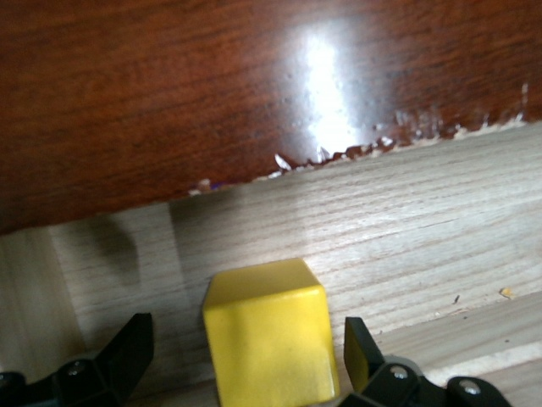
From the fingertips, how would one move along the gripper's axes to arrive at the yellow block at x=266, y=315 (m)? -> 0.008 metres right, 0.018 metres up, 0.029 metres back.
